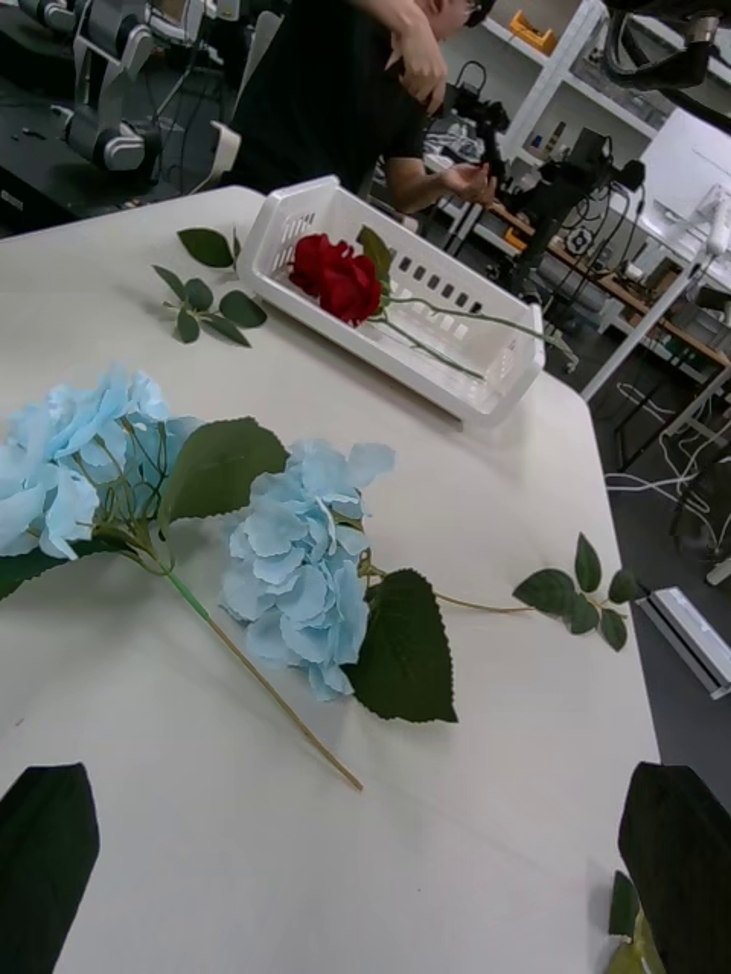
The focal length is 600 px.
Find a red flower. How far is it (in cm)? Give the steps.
Location: (337, 277)
Edge pixels: (296, 250), (378, 305)
Apparent size = √((378 - 296)² + (305 - 250)²) = 99 px
True size ≈ 12.6 cm
Distance = focal length × true size / apparent size = 600 × 12.6 / 99 = 76.4 cm
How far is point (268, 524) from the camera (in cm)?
36.3
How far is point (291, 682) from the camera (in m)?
0.37
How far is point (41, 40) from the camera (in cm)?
310.9
